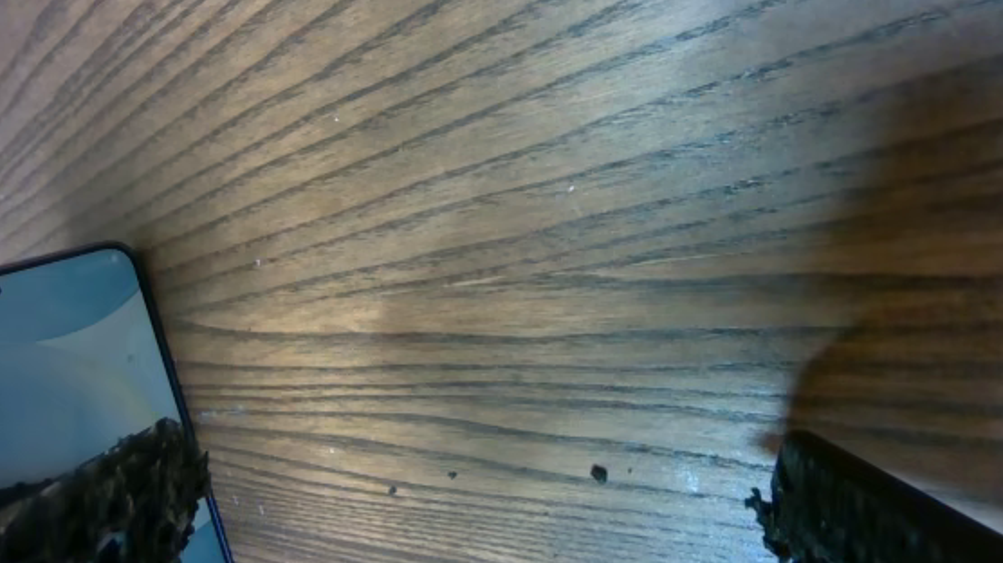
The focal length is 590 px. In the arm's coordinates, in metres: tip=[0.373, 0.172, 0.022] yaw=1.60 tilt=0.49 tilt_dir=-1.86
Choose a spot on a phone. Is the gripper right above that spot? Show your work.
Phone: at (47, 363)
Where the gripper would land: (559, 377)
Gap right in the image ≈ -0.142 m
Gap up in the image ≈ -0.019 m (as if seen from straight overhead; perspective puts the point's pixel above the landing spot)
Image right, in the arm's axes = (cos(yaw), sin(yaw)) = (cos(1.60), sin(1.60)) = (-0.029, 1.000)
Image up, in the arm's axes = (-sin(yaw), cos(yaw)) = (-1.000, -0.029)
Move = gap right * image right + gap up * image up = -0.142 * (-0.029, 1.000) + (-0.019) * (-1.000, -0.029) = (0.023, -0.141) m
New position = tip + move = (0.373, 0.172) + (0.023, -0.141) = (0.396, 0.031) m
Length of the move = sqrt(0.023^2 + (-0.141)^2) = 0.143 m
Lined up (within 0.02 m)? 0.143 >= 0.02, so no
